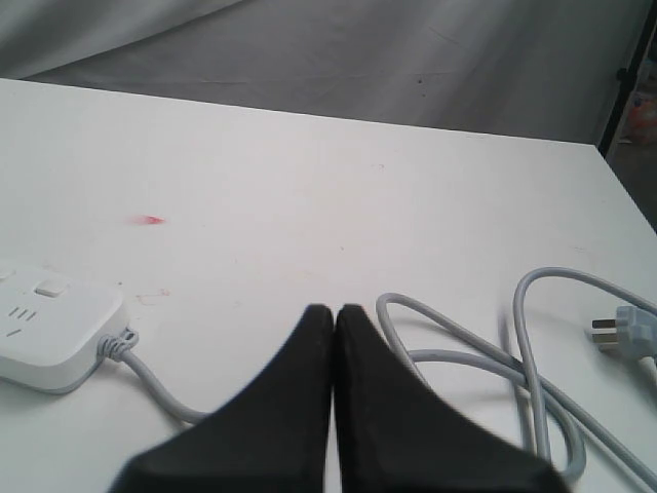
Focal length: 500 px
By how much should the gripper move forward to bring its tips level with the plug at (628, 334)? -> 19.8 centimeters
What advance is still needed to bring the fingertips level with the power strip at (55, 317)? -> 17.3 centimeters
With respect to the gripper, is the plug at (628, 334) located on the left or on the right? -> right
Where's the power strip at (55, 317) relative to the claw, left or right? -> left
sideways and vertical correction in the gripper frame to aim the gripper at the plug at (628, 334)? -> right by 20.6 centimeters / down by 11.9 centimeters
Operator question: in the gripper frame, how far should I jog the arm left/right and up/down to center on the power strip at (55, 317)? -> left by 16.5 centimeters / down by 8.8 centimeters
